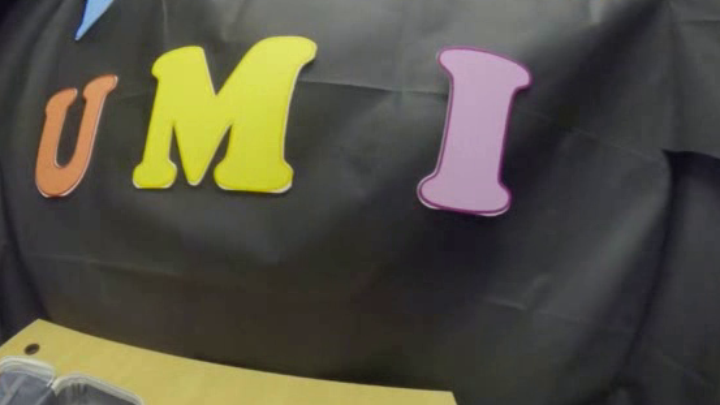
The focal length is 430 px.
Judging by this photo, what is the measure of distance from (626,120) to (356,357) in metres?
0.757

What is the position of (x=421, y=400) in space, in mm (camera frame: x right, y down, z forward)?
(112, 407, 701)

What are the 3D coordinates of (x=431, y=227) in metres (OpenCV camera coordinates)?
(0.121, 0.046, 0.726)

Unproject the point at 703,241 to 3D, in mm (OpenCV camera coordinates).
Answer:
(654, 21, 641)

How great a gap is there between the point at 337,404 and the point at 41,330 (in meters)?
0.759

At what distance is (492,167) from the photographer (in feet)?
2.318

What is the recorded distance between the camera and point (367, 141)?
71.6 cm

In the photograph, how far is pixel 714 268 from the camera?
0.603 metres

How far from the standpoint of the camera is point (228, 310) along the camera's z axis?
0.746m

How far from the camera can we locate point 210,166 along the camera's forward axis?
743 mm

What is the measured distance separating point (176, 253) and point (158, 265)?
1.92 inches

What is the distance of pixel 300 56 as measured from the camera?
0.729 metres

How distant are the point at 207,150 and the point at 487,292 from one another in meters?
0.583

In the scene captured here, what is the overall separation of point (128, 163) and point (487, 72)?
66.7 centimetres

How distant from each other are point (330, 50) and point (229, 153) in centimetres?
26.5

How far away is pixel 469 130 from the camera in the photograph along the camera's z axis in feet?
2.312

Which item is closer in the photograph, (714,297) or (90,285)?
(714,297)

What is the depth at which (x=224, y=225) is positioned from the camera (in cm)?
73.7

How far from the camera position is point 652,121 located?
738 mm
